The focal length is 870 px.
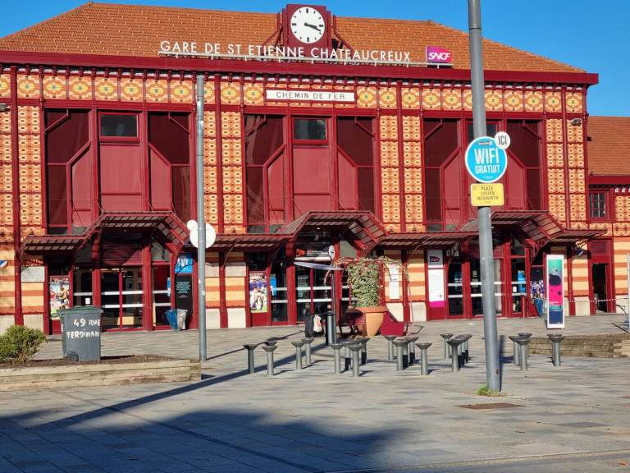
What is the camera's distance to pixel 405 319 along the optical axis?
114 feet

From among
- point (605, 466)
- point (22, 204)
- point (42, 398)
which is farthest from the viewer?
point (22, 204)

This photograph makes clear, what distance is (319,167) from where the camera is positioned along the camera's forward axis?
34.1 m

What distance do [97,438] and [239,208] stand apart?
2404cm

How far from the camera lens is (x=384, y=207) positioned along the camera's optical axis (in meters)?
34.6

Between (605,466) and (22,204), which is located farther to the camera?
(22,204)

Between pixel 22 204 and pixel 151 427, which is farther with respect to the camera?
pixel 22 204

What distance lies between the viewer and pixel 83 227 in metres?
31.2

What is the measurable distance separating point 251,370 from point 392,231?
60.1 ft

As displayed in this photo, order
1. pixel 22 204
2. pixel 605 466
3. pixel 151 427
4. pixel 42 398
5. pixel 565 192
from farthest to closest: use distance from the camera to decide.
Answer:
pixel 565 192
pixel 22 204
pixel 42 398
pixel 151 427
pixel 605 466

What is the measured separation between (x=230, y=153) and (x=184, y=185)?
2099 mm

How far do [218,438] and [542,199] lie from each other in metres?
29.2

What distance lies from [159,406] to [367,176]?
77.1 feet

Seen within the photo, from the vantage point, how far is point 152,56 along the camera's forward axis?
33531 millimetres

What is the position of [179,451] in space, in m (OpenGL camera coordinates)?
(-1.33, -2.10, -8.54)

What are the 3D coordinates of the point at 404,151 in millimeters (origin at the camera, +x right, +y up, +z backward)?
(3612, 3414, -35000)

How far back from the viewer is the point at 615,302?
126 ft

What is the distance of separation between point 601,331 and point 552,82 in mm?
13951

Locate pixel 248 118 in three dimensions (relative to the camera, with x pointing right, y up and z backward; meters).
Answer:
(-2.55, 4.55, -33.62)

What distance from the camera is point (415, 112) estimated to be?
3519 centimetres

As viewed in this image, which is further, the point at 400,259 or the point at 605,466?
the point at 400,259

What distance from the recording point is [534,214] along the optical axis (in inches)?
1351

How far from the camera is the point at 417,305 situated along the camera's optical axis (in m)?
34.9
